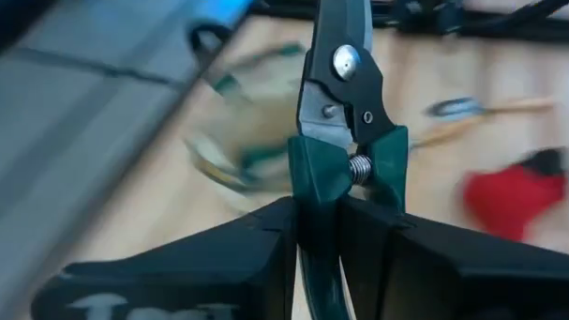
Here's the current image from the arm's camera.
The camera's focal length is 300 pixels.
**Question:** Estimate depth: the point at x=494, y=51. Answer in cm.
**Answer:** 52.9 cm

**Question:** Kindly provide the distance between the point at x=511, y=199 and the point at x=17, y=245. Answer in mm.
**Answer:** 2036 mm

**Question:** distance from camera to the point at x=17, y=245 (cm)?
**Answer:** 152.4 cm

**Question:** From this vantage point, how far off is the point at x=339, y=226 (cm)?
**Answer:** 8.3 cm

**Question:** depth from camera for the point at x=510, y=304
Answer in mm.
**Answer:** 35 mm

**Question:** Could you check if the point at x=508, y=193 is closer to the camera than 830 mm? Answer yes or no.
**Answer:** yes

